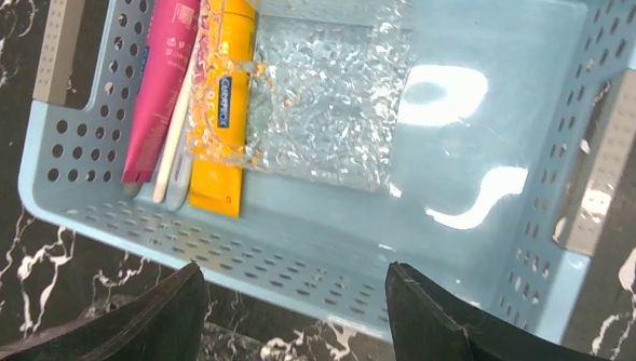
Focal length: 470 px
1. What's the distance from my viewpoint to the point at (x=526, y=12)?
28.4 cm
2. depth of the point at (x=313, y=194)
31.1 cm
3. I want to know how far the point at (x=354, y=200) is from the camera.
30.5 cm
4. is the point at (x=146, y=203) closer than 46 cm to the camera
Yep
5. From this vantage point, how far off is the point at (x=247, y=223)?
31.9 cm
